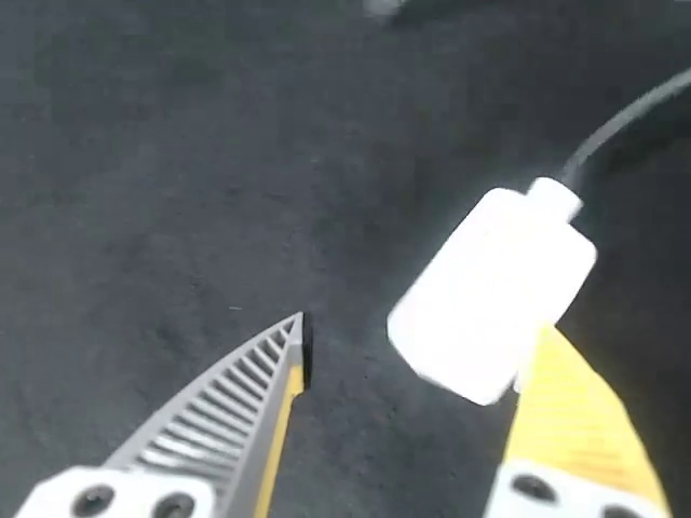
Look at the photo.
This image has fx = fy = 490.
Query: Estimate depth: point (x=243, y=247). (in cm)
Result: 15.5 centimeters
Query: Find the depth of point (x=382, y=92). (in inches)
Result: 5.6 inches
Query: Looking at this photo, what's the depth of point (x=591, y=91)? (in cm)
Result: 12.9 centimeters
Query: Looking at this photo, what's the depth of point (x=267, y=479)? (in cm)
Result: 9.2 centimeters
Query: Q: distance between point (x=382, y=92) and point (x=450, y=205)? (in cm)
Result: 3.8 centimeters
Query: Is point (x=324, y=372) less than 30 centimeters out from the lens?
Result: yes
